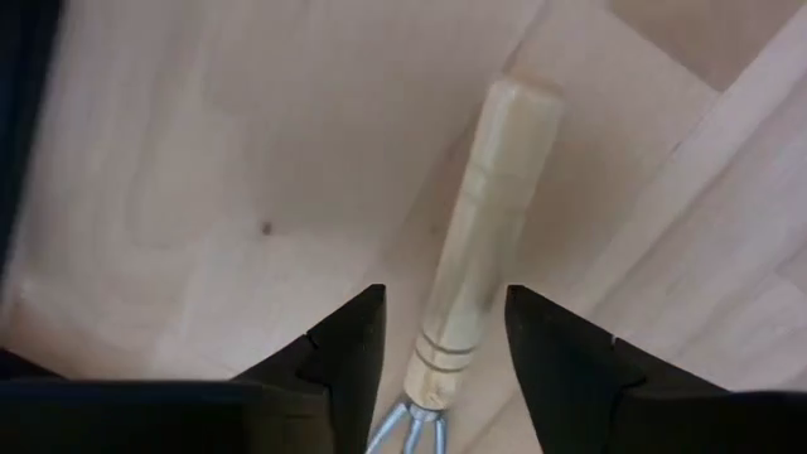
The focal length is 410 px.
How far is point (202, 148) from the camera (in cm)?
11.2
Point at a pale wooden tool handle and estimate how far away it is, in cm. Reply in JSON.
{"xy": [522, 111], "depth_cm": 9.5}
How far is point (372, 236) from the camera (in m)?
0.118
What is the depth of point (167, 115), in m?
0.109
